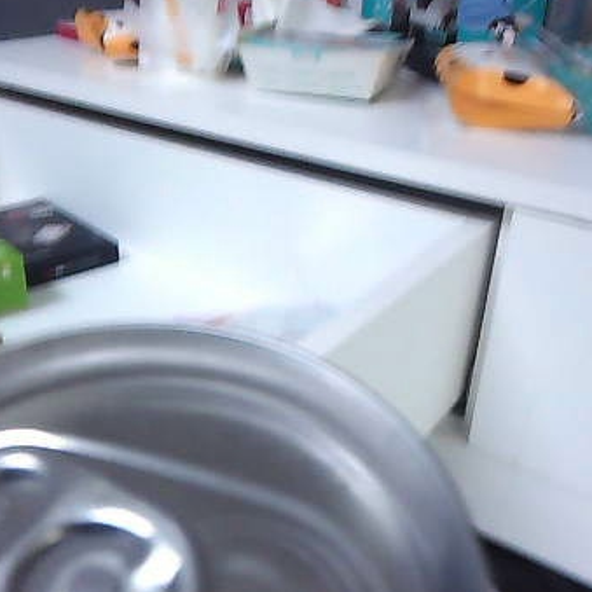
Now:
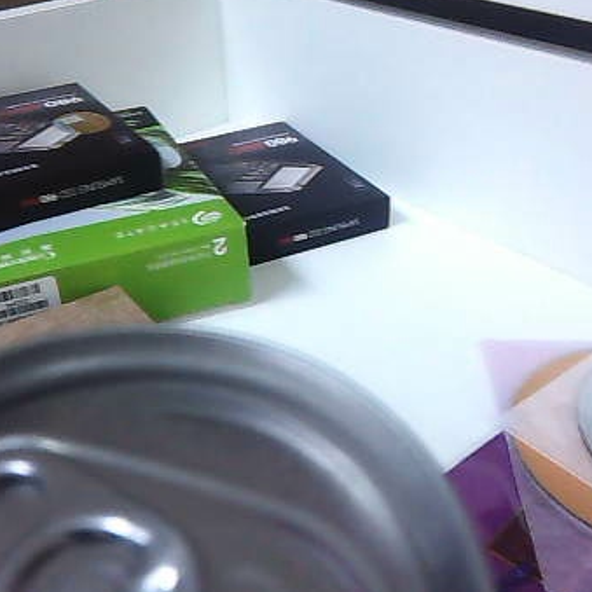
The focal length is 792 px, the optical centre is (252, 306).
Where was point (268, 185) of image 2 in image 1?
[35, 236]
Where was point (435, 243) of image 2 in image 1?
[150, 269]
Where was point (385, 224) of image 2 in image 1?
[116, 258]
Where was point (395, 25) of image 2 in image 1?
[111, 133]
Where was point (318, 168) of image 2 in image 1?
[69, 225]
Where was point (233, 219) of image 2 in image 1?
[14, 254]
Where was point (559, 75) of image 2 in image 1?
[204, 162]
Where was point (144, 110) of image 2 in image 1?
out of view
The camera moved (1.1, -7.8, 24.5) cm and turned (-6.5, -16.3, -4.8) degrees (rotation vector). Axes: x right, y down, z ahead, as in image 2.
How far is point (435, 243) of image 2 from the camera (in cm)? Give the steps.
Match in image 1: (150, 269)
Lens distortion: small
Corrected for the turn = (150, 269) rotated by (6.5, 16.3, 4.8) degrees = (384, 178)
Shift in y = 178 - 243 = -65 px
Pixels from centre = 178 - 306 = -128 px
Depth = (focal length * move down - pixels from centre * move ahead) / shift = (792 * (-7.8) - (-128) * 24.5) / (-65) = (-6177.6 - (-3136)) / (-65) = -3041.6 / (-65) = 46.8 cm
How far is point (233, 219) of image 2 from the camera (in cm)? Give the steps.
Match in image 1: (14, 254)
Lens distortion: small
Corrected for the turn = (14, 254) rotated by (6.5, 16.3, 4.8) degrees = (253, 156)
Shift in y = 156 - 219 = -63 px
Pixels from centre = 156 - 306 = -150 px
Depth = (focal length * move down - pixels from centre * move ahead) / shift = (792 * (-7.8) - (-150) * 24.5) / (-63) = (-6177.6 - (-3675)) / (-63) = -2502.6 / (-63) = 39.7 cm
